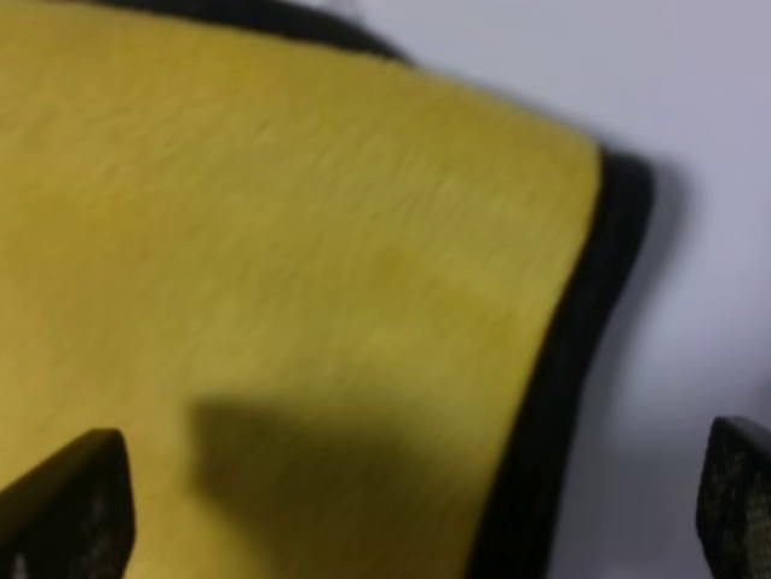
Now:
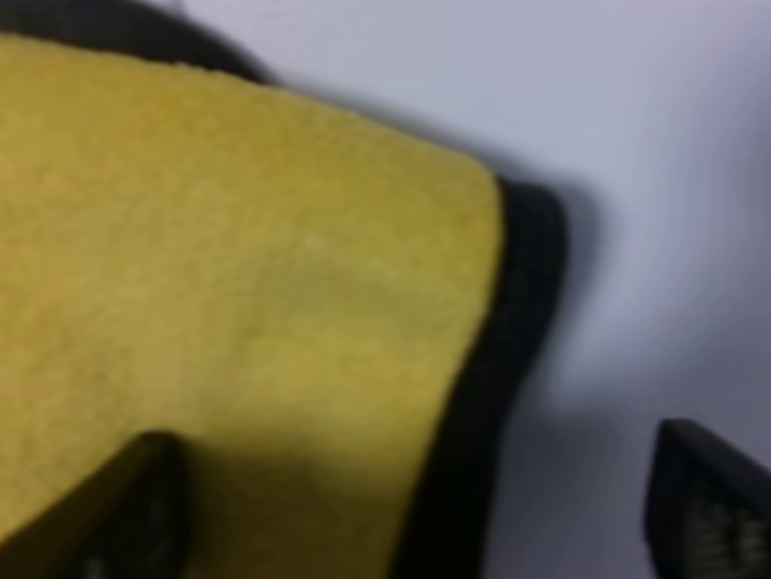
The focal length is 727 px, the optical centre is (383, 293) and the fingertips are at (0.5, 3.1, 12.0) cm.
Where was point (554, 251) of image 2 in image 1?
[641, 208]
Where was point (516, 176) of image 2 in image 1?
[615, 147]
